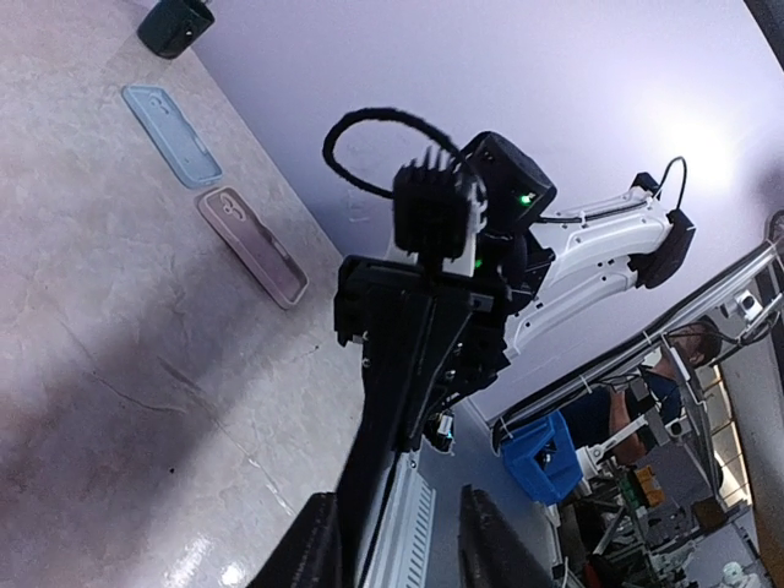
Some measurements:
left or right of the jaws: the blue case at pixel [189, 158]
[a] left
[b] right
[a] left
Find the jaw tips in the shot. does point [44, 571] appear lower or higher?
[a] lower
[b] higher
[a] lower
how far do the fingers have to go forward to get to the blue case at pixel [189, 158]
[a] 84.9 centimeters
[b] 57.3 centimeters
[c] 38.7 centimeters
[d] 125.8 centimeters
[c] 38.7 centimeters
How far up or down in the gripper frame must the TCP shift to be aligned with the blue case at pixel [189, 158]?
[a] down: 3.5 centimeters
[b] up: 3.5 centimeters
[b] up: 3.5 centimeters
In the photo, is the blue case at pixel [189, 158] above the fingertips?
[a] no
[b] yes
[b] yes
